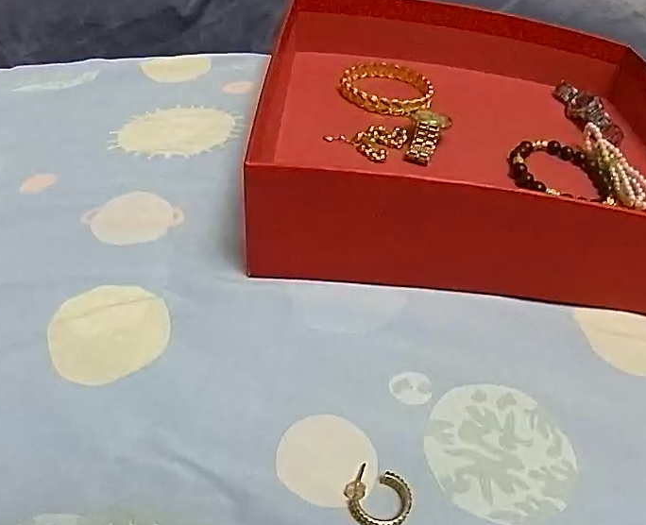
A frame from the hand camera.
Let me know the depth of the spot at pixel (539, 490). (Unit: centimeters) 15.9 cm, roughly.
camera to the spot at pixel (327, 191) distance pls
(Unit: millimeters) 192 mm.
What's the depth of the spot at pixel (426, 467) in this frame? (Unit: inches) It's 6.4 in away.
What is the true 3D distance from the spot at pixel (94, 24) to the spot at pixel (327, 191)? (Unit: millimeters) I'd say 727 mm.
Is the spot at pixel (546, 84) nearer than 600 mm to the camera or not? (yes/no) yes
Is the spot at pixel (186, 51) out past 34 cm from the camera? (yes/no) yes
